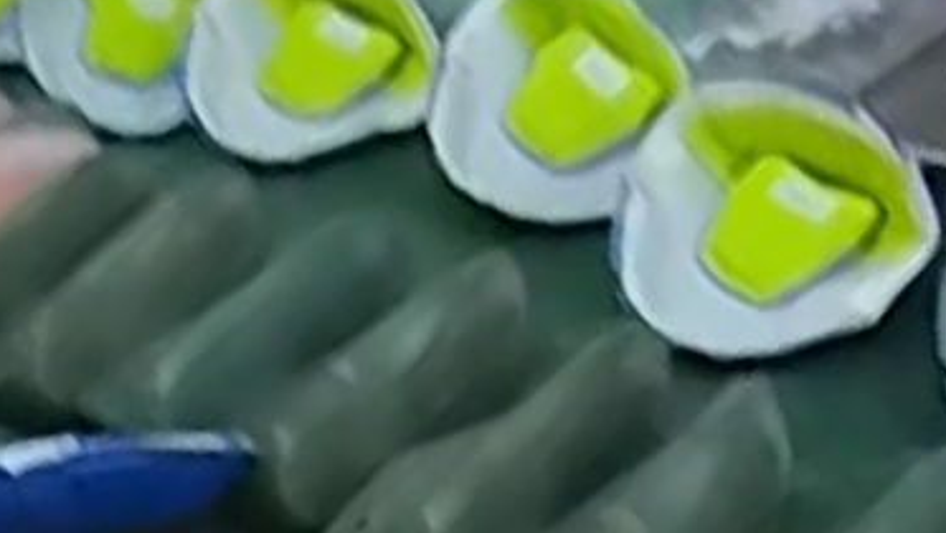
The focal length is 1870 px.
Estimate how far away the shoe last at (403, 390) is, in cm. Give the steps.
Endpoints: (246, 494), (527, 296)
Actual size ≈ 18.0 cm
Apparent size = √((527 − 246)² + (494 − 296)²) = 344 px
Depth = focal length × actual size ÷ apparent size = 1870 × 18.0 ÷ 344 = 97.8 cm
